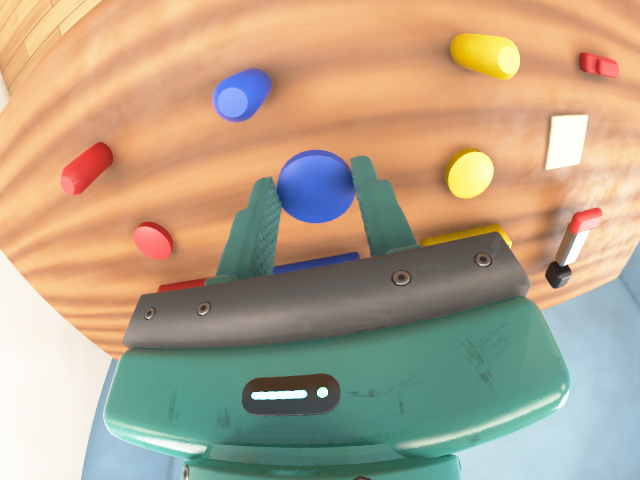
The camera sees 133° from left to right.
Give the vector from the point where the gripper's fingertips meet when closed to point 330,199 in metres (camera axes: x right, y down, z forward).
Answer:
(0.009, 0.010, 0.002)

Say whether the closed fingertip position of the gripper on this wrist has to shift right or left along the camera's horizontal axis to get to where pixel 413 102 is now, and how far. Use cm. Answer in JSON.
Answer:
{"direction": "right", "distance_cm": 6.8}

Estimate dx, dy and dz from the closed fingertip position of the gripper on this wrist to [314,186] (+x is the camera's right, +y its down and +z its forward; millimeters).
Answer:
(0, 3, -3)

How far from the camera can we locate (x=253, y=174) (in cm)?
20.5

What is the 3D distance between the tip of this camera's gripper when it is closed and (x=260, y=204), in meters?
0.038

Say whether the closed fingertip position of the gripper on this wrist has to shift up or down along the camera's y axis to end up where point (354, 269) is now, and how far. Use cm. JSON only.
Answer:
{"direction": "down", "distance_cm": 3.9}

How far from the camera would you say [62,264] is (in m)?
0.271

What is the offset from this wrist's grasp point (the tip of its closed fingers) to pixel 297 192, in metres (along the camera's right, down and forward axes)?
(-0.009, 0.006, -0.001)

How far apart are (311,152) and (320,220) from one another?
0.041 m

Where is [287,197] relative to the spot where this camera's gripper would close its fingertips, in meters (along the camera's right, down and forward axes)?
(-0.015, 0.009, 0.001)

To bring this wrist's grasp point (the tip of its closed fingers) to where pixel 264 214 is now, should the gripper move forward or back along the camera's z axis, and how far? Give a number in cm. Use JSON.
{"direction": "back", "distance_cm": 2.7}

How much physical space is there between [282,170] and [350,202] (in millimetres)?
42

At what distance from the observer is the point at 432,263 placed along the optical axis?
0.199ft

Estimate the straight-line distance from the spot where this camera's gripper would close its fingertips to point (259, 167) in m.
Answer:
0.071

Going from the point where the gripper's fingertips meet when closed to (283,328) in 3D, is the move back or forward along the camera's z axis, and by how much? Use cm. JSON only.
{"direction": "back", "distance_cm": 9.2}

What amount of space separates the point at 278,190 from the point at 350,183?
0.040 metres

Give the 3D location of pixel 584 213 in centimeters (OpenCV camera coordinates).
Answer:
(27.0, -2.7, 18.7)

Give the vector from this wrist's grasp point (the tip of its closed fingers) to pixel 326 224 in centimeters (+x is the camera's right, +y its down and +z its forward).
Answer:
(0.9, 1.9, 9.0)

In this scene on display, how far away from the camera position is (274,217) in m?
0.137

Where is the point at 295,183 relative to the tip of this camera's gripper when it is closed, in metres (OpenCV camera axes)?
(-0.010, 0.002, -0.005)
